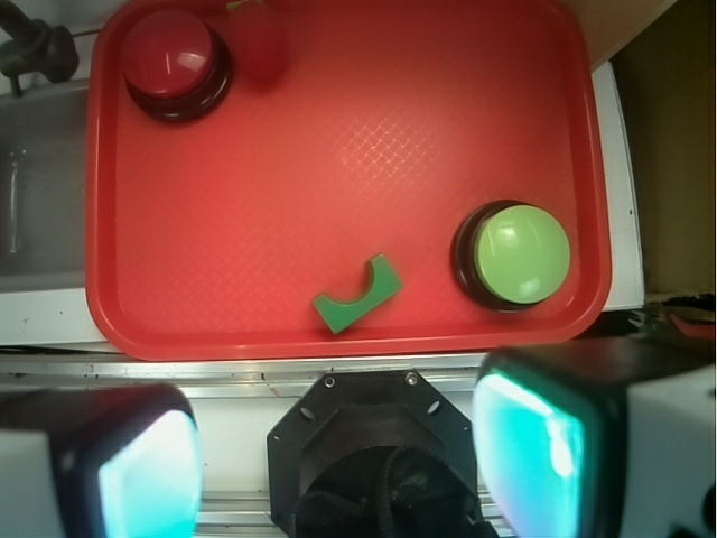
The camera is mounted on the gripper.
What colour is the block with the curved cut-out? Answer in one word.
Green

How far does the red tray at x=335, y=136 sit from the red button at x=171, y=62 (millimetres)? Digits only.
133

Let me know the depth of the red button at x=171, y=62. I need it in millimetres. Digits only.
261

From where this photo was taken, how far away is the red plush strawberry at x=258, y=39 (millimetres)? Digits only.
267

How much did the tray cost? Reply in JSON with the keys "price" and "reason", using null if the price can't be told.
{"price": null, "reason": "The photo doesn't show what the tray cost."}

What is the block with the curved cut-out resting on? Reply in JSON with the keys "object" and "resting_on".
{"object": "block with a curved cut-out", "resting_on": "tray"}

